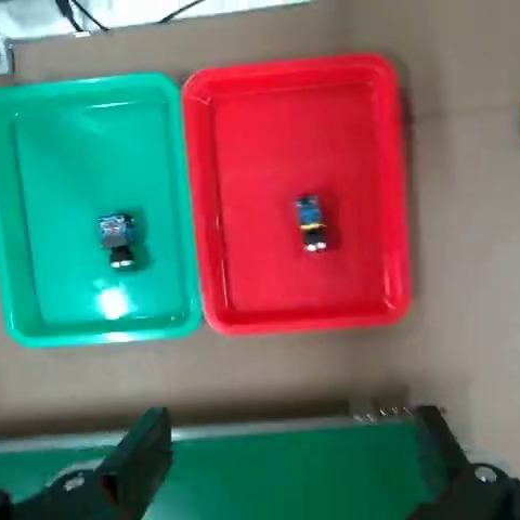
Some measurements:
<question>From the jaws, how far left or right is the belt at (275, 466)?</question>
<answer>left: 4.6cm</answer>
<question>What's the forward offset of the belt at (275, 466) from the fingertips along the tool axis?</question>
<answer>about 32.7cm</answer>
<question>in gripper-cam coordinates, is the belt at (275, 466) an up move or a down move?</question>
<answer>down</answer>
